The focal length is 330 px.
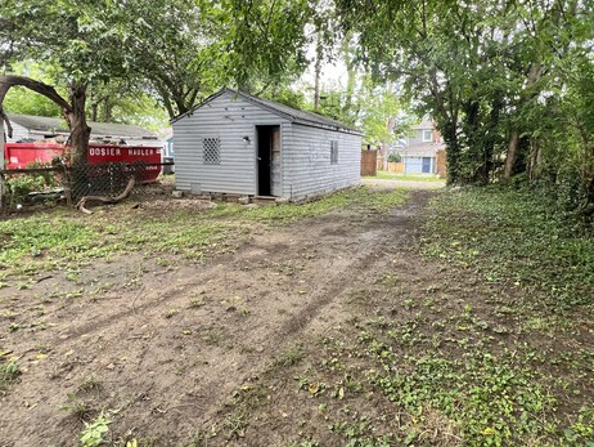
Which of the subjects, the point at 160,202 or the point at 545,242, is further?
the point at 160,202

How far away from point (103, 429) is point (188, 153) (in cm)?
968

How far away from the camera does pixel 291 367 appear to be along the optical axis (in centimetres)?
252

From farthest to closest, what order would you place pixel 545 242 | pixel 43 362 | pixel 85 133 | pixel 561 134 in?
pixel 85 133, pixel 561 134, pixel 545 242, pixel 43 362

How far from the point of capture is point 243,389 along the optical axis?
2308mm

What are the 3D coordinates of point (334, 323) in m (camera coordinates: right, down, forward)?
(0.37, 0.90, 3.09)

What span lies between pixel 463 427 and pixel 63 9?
941 cm

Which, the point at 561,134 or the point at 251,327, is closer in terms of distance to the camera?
the point at 251,327

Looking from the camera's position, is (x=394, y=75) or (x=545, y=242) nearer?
(x=545, y=242)

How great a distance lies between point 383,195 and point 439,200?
226 cm

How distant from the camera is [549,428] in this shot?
1800 mm

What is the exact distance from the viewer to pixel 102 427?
6.77ft

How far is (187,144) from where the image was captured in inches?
423

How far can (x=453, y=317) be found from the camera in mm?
3054

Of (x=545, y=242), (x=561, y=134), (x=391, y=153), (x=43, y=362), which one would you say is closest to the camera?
(x=43, y=362)

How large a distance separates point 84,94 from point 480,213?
37.2 ft

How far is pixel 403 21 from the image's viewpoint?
4.11m

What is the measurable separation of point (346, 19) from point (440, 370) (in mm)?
3937

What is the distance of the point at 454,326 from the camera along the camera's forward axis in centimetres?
290

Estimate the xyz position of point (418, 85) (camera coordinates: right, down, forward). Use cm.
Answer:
(496, -559, 1263)

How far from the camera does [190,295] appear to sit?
12.4 ft

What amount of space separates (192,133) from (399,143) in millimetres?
28049

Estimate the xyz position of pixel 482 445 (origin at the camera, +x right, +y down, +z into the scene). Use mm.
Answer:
(985, 1152, 1749)
